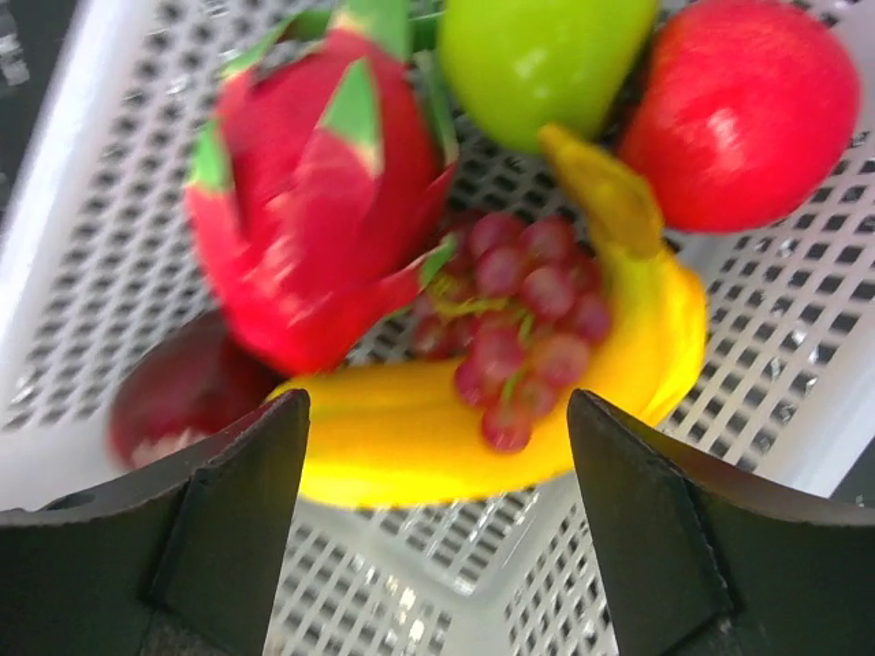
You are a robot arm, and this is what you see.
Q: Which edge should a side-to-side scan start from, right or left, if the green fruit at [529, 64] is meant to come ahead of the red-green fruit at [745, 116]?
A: left
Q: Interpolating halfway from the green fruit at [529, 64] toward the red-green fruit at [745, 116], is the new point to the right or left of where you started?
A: right
